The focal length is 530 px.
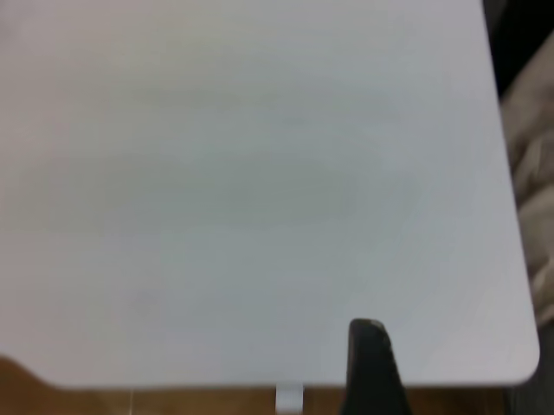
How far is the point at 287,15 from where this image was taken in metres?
0.505

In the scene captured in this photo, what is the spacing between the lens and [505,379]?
408 millimetres

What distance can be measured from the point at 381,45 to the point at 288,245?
0.218m

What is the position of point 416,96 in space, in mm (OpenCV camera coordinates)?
(133, -107, 489)

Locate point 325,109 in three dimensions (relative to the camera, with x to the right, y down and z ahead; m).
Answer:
(0.049, -0.093, 0.477)

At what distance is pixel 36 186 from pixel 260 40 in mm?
236

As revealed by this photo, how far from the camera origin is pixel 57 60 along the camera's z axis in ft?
1.543

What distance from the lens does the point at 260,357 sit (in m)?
0.401

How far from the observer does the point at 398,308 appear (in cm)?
42.3

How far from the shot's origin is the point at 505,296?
43.4cm

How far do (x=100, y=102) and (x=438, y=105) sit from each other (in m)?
0.303

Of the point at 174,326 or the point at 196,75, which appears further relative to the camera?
the point at 196,75

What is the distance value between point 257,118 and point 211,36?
93mm

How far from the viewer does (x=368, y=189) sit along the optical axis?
17.92 inches

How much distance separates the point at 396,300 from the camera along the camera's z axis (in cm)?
42.5

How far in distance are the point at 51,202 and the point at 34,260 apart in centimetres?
4.9

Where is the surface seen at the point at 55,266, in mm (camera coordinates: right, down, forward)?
(-168, 43, 413)

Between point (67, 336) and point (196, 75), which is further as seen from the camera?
point (196, 75)

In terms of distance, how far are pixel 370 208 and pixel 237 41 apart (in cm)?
19.9

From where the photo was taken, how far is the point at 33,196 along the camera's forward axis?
0.430 m

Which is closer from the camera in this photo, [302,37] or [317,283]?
[317,283]
